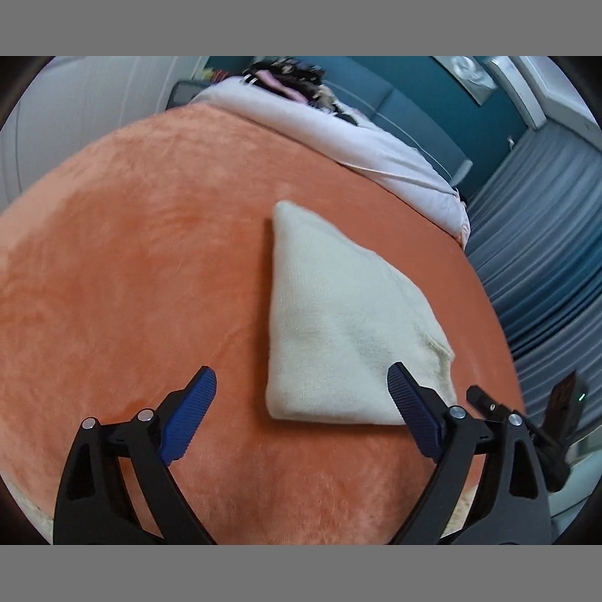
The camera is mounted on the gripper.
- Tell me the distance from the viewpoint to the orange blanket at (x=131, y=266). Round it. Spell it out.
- nineteen centimetres
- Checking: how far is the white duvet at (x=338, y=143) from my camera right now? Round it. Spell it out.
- seventy-one centimetres
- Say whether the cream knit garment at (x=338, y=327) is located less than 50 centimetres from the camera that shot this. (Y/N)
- Y
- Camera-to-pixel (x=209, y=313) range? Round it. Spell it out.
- twenty-two centimetres
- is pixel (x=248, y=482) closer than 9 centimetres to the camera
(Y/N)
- N
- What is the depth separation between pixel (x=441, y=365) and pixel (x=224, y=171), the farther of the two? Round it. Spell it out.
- ten centimetres
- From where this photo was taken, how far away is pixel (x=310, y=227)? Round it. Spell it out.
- twenty-nine centimetres
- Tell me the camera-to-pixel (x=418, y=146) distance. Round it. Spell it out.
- one hundred thirty centimetres
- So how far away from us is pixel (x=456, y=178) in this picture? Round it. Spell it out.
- one hundred forty-six centimetres
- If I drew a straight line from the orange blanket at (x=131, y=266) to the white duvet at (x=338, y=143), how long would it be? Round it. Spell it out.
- eighty-two centimetres
